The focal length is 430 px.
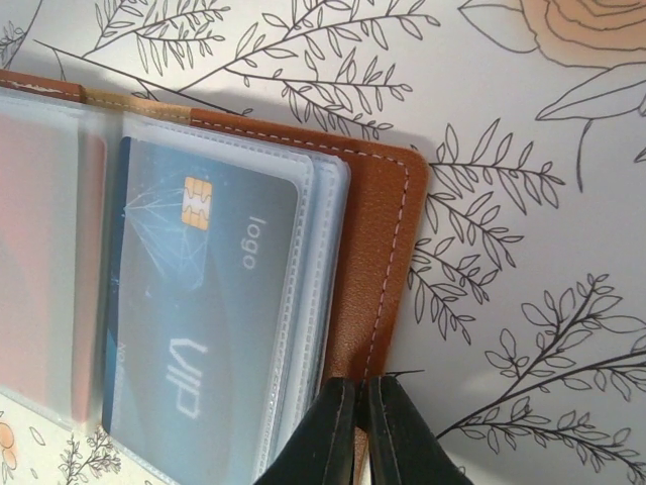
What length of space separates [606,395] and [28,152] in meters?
0.152

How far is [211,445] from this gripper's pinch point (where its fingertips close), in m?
0.042

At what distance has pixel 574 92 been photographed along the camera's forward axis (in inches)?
2.75

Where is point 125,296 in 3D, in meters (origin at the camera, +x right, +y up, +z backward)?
(-0.051, -0.014, -0.116)

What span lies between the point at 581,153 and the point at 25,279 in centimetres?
14.9

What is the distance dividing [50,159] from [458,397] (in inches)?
4.73

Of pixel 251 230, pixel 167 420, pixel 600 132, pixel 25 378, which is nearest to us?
pixel 600 132

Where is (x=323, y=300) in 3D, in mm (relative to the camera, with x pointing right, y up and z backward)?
(0, -12, -90)

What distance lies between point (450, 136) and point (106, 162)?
0.278 ft

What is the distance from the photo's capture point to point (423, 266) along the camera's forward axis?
87 mm

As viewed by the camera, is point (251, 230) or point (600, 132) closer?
point (600, 132)

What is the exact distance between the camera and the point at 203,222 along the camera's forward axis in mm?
99

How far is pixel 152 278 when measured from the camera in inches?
4.32

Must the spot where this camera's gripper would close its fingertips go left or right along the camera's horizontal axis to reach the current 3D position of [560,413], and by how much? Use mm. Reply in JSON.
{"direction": "right", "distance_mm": 34}

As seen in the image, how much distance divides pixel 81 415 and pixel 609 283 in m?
0.143

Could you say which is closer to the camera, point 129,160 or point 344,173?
point 344,173

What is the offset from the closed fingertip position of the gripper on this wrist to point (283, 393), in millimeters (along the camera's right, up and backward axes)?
(-19, 2, -2)

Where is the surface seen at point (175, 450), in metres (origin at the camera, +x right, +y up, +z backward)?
(-0.038, -0.054, -0.115)

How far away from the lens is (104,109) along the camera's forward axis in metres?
0.117

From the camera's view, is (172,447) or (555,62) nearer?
(555,62)

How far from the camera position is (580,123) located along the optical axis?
0.229 feet

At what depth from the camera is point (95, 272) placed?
12.1 centimetres

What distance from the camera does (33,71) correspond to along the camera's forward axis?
0.475 feet

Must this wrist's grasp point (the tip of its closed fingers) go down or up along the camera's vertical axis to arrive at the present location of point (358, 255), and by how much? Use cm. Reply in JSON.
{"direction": "up", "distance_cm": 3.2}

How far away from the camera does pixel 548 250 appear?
0.246 ft

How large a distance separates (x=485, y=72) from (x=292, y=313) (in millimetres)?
60

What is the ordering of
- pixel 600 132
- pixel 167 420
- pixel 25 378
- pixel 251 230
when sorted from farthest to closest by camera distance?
pixel 25 378
pixel 167 420
pixel 251 230
pixel 600 132
